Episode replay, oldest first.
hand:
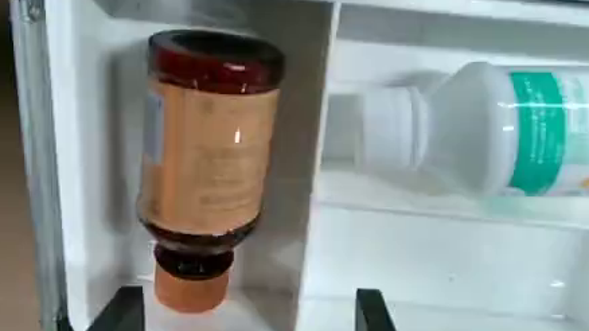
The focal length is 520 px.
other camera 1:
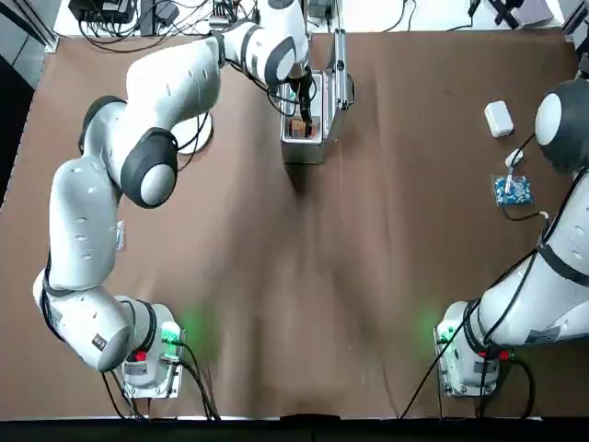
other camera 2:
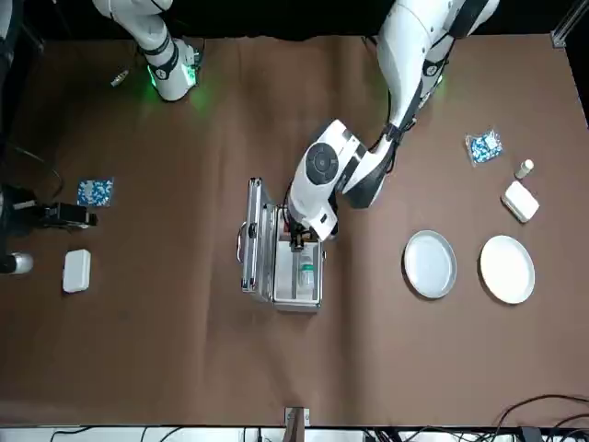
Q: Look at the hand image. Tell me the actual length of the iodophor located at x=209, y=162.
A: ~10.2cm
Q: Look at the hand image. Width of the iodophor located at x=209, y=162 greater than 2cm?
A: Yes
